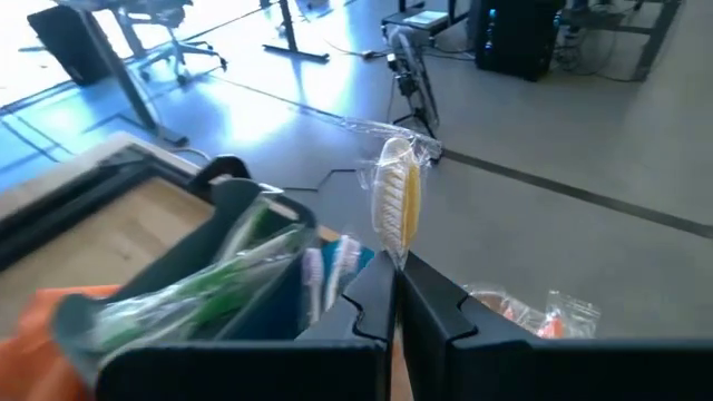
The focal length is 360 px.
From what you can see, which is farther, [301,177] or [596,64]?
[596,64]

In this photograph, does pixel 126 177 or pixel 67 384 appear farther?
pixel 126 177

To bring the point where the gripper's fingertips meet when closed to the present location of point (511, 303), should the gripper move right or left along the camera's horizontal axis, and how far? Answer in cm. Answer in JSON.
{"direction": "right", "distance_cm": 8.8}

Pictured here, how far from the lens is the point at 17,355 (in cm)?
31.9

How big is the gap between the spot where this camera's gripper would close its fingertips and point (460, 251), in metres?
1.43

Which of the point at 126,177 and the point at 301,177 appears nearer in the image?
the point at 126,177

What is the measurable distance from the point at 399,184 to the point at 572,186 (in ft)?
6.08

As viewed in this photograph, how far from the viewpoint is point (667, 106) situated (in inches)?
82.25

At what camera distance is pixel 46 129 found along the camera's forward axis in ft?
7.88

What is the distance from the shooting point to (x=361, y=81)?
8.741ft

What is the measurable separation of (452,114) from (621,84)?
3.799ft

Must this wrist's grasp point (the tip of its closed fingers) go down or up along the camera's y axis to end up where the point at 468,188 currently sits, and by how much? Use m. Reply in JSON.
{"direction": "up", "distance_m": 0.071}

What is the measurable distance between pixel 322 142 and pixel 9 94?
7.764 feet

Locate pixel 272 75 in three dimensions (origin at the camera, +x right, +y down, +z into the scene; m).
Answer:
(-0.739, -1.006, 2.897)

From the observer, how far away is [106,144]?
58.3 cm

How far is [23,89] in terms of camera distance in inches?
102.59

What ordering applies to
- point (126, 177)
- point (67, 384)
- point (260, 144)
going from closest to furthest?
point (67, 384)
point (126, 177)
point (260, 144)

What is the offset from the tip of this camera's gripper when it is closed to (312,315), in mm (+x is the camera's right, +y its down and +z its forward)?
(-51, 74, 176)

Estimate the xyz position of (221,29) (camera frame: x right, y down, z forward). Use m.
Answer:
(-1.433, -1.707, 3.580)

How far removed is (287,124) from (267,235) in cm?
208.8

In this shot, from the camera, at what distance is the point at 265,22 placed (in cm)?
373.4

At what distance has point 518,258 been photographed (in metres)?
1.42

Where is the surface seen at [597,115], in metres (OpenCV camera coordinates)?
(1.372, -0.496, 2.094)

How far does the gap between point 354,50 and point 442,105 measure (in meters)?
1.16

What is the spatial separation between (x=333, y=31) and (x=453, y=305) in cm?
377.4

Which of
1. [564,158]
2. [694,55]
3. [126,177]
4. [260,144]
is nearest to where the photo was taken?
[126,177]

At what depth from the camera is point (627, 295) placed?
125.6 cm
